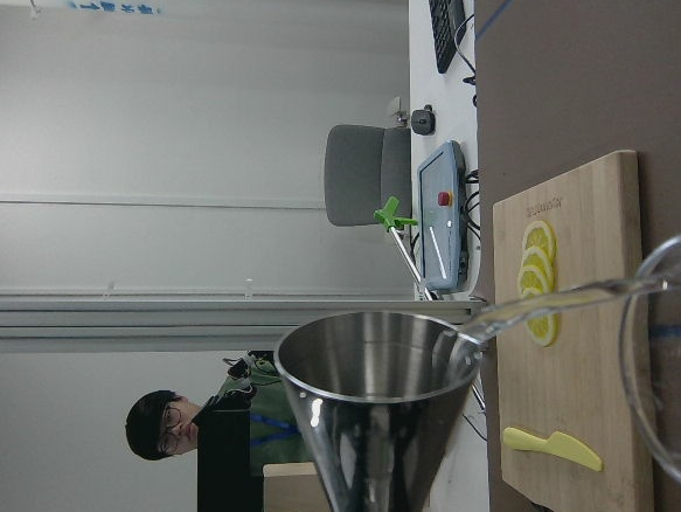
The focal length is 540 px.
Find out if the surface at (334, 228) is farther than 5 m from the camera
no
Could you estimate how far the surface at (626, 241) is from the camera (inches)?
16.8 in
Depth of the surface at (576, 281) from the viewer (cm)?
48.9 cm
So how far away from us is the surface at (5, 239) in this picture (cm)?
243.2 cm
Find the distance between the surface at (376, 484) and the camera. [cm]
13.3 cm
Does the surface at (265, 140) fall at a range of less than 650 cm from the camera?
yes
